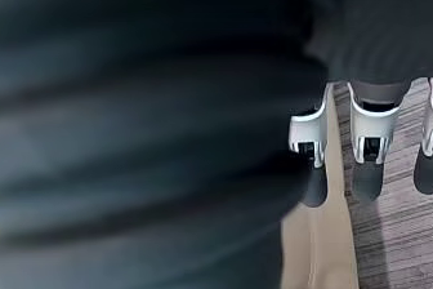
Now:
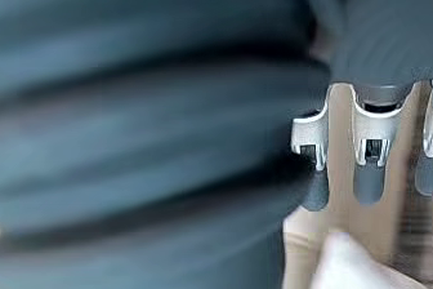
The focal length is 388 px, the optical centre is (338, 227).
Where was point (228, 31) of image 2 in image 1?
on the gripper
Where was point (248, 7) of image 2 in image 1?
on the gripper
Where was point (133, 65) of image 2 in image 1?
on the gripper
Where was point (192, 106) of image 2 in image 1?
on the gripper
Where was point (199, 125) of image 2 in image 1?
on the gripper
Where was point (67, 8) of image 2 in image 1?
on the gripper
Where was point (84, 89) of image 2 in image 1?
on the gripper
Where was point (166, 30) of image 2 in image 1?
on the gripper
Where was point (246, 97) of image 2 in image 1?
on the gripper
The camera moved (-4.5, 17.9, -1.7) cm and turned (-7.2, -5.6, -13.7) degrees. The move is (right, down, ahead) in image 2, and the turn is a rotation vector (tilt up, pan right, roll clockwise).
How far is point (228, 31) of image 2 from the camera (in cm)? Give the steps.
Match in image 1: it moves with the camera, so can't triangulate
Depth by eye ≈ 4.8 cm
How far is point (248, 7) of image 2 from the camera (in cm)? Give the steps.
Match in image 1: it moves with the camera, so can't triangulate
Depth by eye ≈ 4.9 cm
